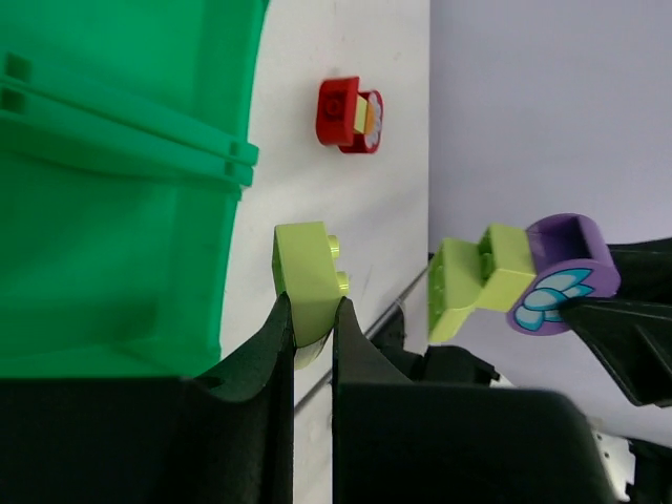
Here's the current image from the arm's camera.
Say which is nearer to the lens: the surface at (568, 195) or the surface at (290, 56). That's the surface at (290, 56).
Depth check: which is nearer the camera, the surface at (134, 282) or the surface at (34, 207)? The surface at (34, 207), by the look of it.
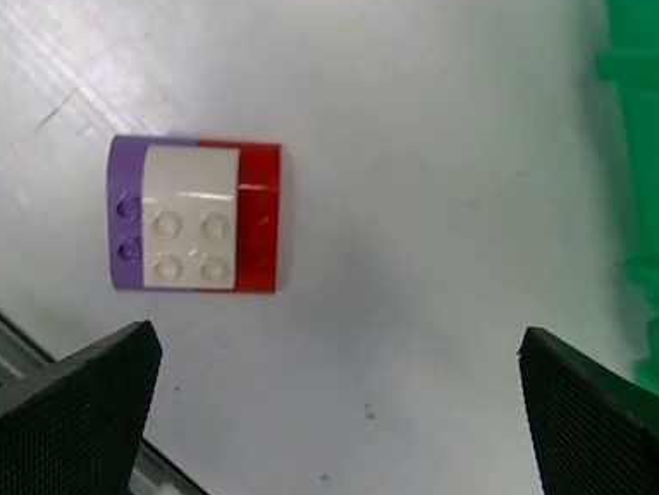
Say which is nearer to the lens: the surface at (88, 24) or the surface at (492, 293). That's the surface at (88, 24).
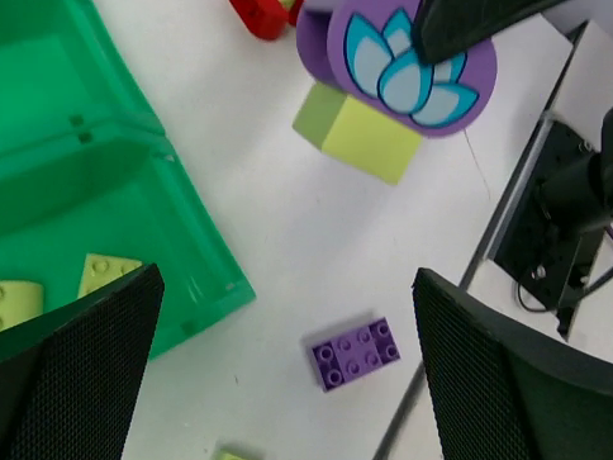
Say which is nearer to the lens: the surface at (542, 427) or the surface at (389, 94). That's the surface at (542, 427).
